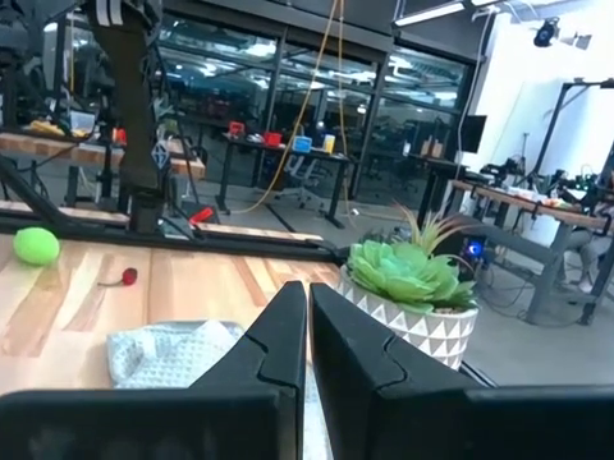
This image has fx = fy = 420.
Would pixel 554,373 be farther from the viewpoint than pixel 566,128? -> nope
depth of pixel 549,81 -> roughly 428 centimetres
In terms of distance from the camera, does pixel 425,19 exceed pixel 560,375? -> yep
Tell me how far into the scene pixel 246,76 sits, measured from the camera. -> roughly 435 centimetres
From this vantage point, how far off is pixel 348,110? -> roughly 462 centimetres
